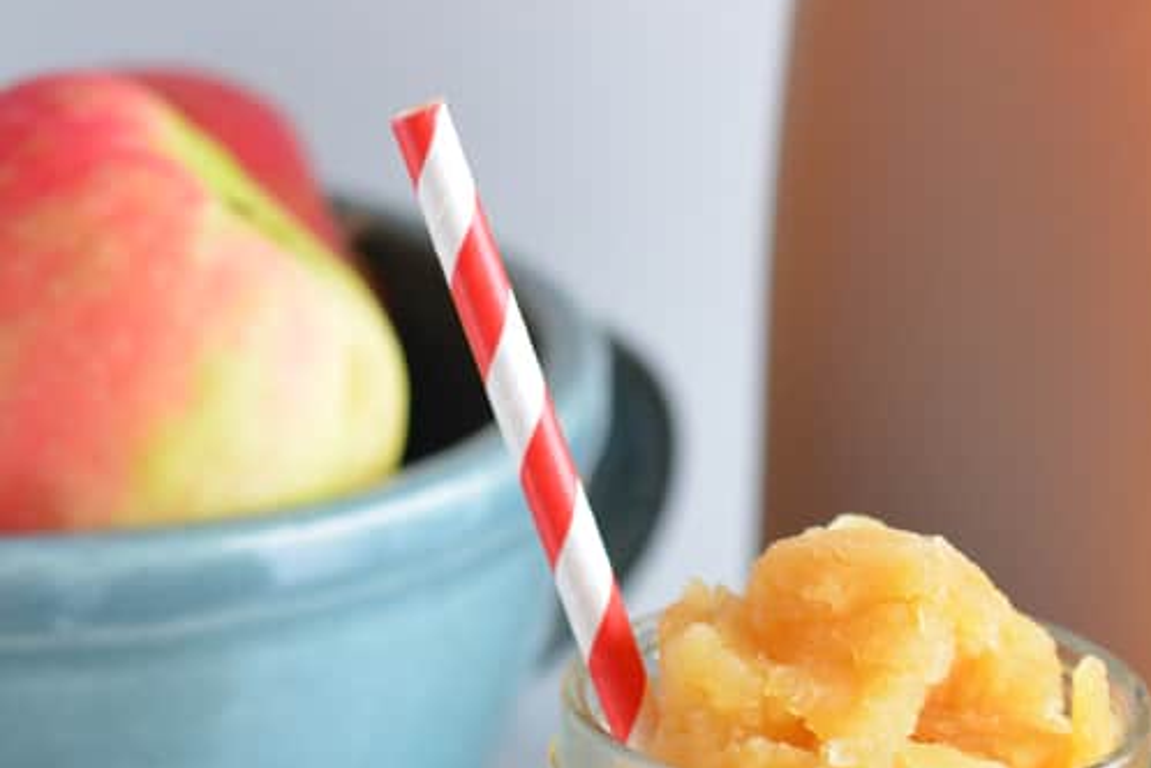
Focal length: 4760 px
From the camera's viewpoint, the closer of the surface at (994, 510) and the red and white striped straw at pixel (525, 410) is the red and white striped straw at pixel (525, 410).
The camera is separated from the surface at (1057, 558) by 72.8 centimetres.
From the viewpoint of this photo, the surface at (283, 563) is 65.3 centimetres away.
Measured in 3D, the distance from the surface at (283, 563) to the red and white striped straw at pixel (525, 410) is 9.1 centimetres.
The surface at (186, 459) appears at a camera distance of 66.6 centimetres.
The surface at (1057, 558) and the surface at (186, 459) are 14.1 centimetres apart.
